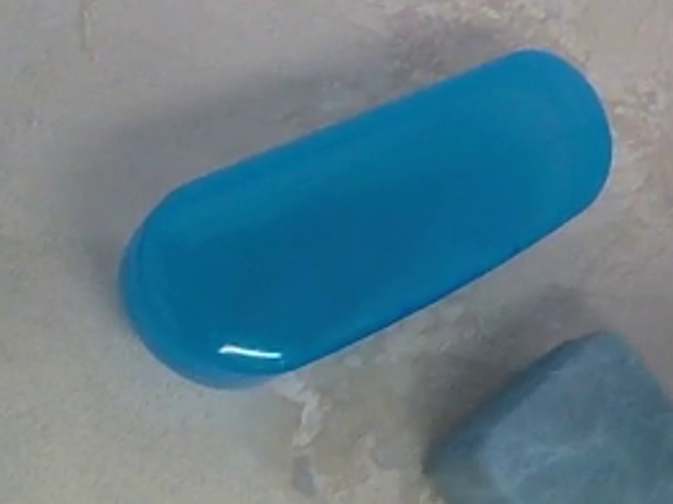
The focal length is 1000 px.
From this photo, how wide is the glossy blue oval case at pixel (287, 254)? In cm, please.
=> 5.4
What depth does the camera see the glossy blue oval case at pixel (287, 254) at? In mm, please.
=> 251
